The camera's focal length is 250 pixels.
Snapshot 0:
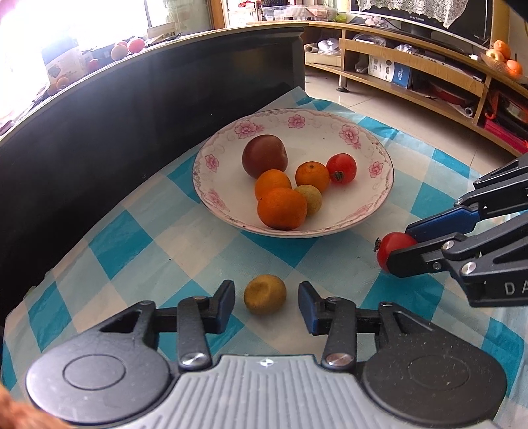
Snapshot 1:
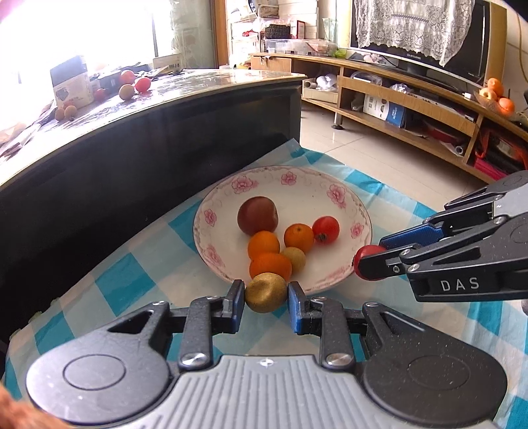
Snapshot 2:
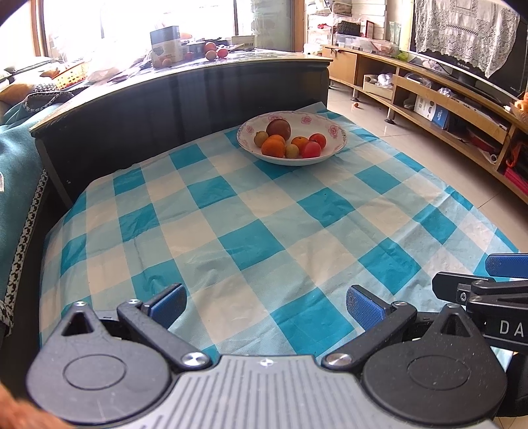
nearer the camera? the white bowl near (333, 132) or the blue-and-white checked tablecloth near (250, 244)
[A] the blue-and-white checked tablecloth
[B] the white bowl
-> [A] the blue-and-white checked tablecloth
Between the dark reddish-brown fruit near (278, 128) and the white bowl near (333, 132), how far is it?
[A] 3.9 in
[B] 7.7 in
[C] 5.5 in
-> [A] 3.9 in
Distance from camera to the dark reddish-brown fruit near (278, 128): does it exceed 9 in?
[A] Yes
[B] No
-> [A] Yes
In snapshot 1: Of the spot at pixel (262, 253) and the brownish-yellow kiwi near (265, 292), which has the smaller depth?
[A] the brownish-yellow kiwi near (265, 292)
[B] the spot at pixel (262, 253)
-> [A] the brownish-yellow kiwi near (265, 292)
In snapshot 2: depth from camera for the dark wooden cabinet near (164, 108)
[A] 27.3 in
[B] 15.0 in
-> [B] 15.0 in
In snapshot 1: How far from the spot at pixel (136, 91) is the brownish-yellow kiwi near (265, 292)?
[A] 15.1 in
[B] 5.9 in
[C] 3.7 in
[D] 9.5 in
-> [A] 15.1 in
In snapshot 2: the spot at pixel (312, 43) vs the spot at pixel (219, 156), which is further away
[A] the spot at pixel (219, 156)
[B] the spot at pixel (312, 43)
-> [B] the spot at pixel (312, 43)
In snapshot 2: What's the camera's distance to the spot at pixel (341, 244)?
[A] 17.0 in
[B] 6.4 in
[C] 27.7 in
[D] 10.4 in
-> [D] 10.4 in
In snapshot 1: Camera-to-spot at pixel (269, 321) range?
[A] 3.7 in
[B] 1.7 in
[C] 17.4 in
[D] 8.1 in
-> [D] 8.1 in
